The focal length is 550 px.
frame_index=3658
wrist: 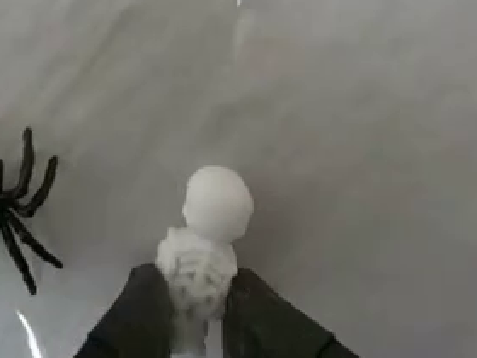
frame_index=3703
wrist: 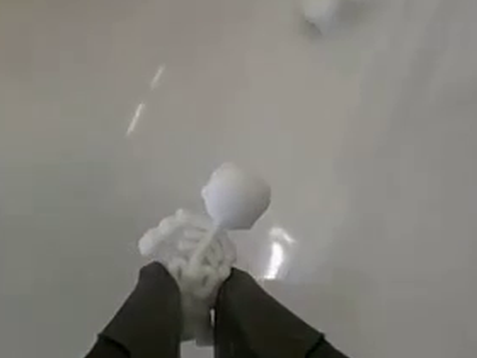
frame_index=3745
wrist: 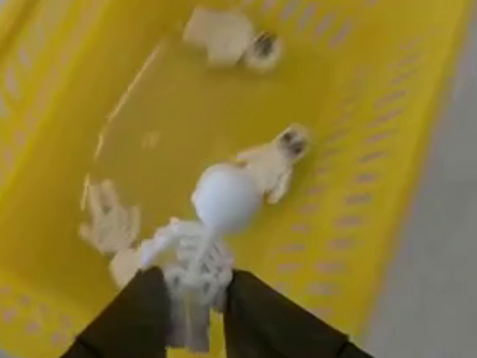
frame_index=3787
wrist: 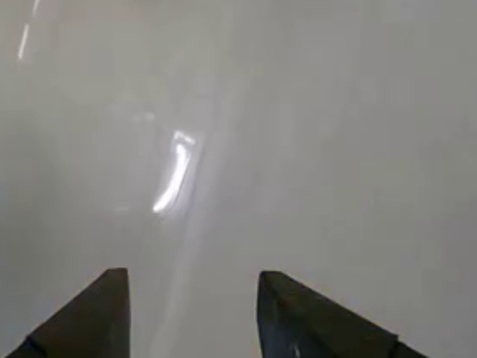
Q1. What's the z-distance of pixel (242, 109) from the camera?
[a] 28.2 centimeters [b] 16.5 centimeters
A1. [a] 28.2 centimeters

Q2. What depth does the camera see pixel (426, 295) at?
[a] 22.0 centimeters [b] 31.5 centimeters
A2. [b] 31.5 centimeters

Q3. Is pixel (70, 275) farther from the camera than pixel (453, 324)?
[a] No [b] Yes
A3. [a] No

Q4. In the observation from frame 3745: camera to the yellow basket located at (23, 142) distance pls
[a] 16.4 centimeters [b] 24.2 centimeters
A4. [a] 16.4 centimeters

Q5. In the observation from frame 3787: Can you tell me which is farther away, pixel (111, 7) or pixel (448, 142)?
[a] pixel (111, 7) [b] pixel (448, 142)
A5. [b] pixel (448, 142)

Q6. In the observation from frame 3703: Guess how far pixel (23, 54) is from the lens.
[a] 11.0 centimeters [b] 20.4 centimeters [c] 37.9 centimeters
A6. [b] 20.4 centimeters

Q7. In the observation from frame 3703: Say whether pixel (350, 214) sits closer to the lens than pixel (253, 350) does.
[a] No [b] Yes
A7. [a] No

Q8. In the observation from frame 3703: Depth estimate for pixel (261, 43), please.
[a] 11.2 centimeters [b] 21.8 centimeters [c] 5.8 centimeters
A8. [b] 21.8 centimeters

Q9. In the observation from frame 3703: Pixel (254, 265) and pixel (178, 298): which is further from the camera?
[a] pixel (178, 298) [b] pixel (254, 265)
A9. [b] pixel (254, 265)

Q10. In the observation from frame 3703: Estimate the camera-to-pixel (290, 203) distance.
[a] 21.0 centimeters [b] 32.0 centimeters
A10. [a] 21.0 centimeters

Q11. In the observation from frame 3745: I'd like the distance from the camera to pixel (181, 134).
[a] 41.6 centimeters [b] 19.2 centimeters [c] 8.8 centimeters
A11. [b] 19.2 centimeters

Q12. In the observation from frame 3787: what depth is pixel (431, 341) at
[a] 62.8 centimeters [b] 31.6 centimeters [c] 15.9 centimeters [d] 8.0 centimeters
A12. [b] 31.6 centimeters

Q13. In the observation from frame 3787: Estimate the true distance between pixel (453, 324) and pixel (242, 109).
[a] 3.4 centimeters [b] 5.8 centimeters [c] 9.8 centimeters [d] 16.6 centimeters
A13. [d] 16.6 centimeters

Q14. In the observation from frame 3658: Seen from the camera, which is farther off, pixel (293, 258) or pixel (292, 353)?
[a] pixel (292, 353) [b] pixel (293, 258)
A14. [b] pixel (293, 258)

